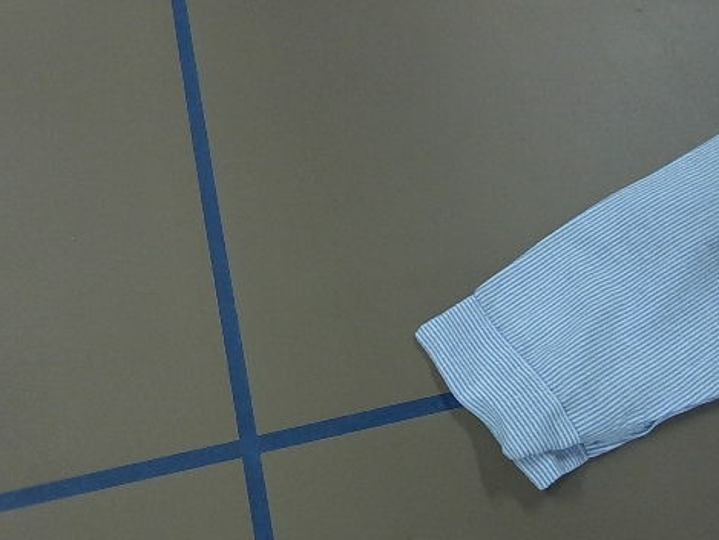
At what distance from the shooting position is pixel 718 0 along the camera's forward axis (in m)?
0.503

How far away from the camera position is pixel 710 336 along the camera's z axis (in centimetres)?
41.0

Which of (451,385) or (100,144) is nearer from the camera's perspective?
(451,385)

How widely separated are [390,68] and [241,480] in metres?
0.283

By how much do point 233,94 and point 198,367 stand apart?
18.5 centimetres

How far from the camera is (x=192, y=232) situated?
0.445 metres

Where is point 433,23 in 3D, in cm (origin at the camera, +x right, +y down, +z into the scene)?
(5.1, -17.0, 50.0)

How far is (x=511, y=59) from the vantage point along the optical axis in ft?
1.600

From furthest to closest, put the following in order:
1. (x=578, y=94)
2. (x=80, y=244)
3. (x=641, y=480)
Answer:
1. (x=578, y=94)
2. (x=80, y=244)
3. (x=641, y=480)

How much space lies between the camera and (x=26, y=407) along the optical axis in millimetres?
408

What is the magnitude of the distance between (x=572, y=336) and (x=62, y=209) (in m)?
0.320

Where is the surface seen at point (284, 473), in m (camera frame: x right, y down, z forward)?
(-0.041, 0.112, 0.391)

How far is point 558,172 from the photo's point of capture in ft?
1.495

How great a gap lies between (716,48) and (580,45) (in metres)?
0.095

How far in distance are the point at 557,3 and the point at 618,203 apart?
0.159 meters

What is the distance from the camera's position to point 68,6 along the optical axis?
1.674 ft

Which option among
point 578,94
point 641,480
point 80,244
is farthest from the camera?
point 578,94

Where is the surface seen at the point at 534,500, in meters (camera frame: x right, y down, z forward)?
(0.096, 0.127, 0.383)

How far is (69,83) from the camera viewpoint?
0.487 m

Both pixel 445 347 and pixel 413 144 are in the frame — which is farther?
pixel 413 144

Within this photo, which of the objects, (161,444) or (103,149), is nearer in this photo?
(161,444)

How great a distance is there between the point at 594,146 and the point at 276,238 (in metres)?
0.213

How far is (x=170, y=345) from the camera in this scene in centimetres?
41.9
